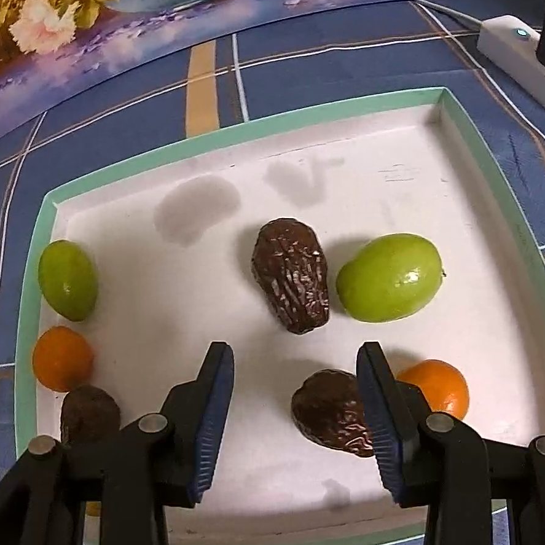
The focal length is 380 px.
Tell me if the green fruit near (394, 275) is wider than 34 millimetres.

Yes

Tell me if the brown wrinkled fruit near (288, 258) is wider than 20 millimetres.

Yes

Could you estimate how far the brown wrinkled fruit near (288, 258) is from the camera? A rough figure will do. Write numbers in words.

One hundred seventy-six millimetres

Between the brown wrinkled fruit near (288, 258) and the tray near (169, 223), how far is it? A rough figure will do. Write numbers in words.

One hundred millimetres

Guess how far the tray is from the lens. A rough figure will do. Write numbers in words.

Two hundred thirty-five millimetres

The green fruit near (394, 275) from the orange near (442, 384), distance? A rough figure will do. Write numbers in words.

Fifty-one millimetres

